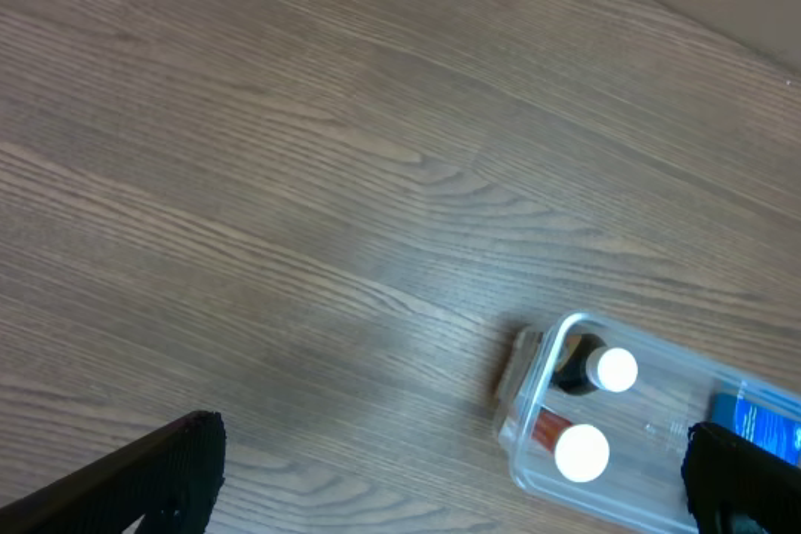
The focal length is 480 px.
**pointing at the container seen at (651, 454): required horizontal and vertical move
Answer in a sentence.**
Move 18.7 cm right and 28.4 cm down.

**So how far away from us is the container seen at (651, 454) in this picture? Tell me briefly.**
45.2 cm from the camera.

